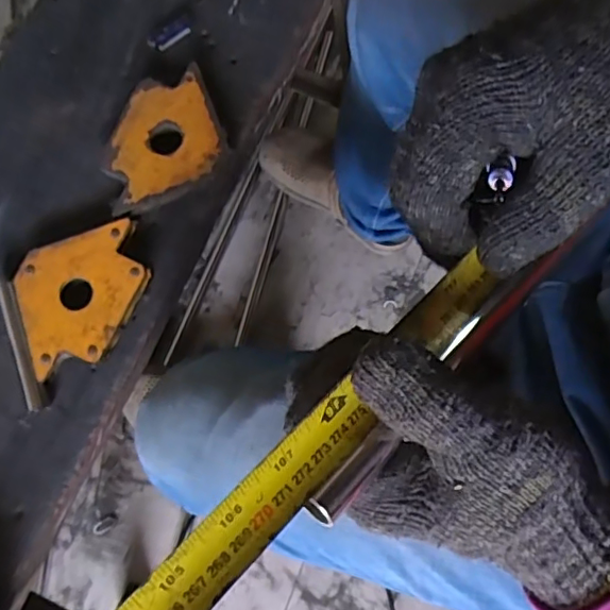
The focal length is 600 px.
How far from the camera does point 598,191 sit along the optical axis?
226 mm

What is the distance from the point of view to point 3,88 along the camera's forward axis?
56.3cm

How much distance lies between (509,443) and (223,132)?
1.284 ft

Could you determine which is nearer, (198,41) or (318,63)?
(198,41)

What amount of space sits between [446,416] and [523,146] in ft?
0.35

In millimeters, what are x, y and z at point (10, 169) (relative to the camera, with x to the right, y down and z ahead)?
(-265, -122, 541)

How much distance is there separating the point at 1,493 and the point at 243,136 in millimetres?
365

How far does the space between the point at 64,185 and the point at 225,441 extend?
305mm

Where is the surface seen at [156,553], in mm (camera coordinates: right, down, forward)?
(-212, 355, 864)

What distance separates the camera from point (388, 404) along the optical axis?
0.21 meters

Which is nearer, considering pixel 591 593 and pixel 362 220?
pixel 591 593

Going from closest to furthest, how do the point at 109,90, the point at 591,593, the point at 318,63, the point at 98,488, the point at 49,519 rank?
the point at 591,593
the point at 49,519
the point at 109,90
the point at 98,488
the point at 318,63

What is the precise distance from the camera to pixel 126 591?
2.779ft

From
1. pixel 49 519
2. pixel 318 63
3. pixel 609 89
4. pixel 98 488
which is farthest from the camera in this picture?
pixel 318 63

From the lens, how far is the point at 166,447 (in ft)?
1.25

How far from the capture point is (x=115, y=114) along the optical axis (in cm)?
55.0

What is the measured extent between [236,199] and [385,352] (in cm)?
76.7

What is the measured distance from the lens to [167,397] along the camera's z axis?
389 millimetres

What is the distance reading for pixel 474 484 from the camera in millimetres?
222

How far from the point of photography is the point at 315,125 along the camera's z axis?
0.94 meters

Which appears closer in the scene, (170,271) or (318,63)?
(170,271)

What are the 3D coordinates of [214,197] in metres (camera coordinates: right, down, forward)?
(-0.080, -0.095, 0.529)

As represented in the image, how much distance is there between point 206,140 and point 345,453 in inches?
14.66
